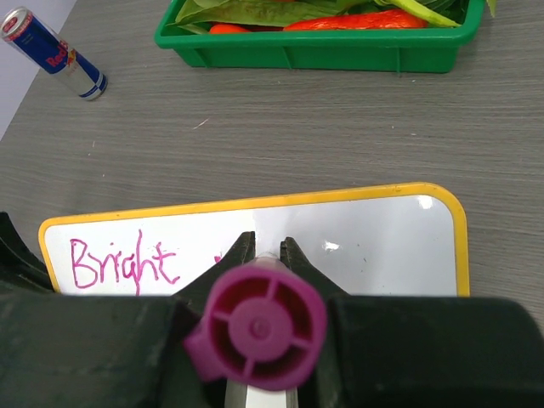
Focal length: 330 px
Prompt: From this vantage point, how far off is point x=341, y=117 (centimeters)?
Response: 35.7 centimeters

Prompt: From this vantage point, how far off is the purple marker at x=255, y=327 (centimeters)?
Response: 4.5 centimeters

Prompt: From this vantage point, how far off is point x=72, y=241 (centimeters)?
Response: 24.6 centimeters

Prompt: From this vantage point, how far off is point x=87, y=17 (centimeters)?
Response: 63.3 centimeters

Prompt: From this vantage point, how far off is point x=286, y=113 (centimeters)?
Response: 38.4 centimeters

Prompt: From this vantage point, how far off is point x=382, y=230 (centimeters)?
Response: 17.0 centimeters

